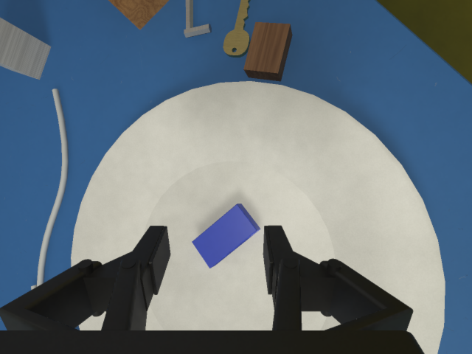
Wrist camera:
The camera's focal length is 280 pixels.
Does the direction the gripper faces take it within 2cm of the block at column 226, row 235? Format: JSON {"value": false}
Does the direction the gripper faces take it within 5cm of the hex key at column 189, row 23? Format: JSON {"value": false}
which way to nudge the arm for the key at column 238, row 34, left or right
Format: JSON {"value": "right"}
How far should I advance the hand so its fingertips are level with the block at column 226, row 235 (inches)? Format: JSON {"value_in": 2.5}
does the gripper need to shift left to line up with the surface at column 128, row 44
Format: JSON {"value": true}
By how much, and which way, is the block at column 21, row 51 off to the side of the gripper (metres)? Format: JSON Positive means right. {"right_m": -0.199}
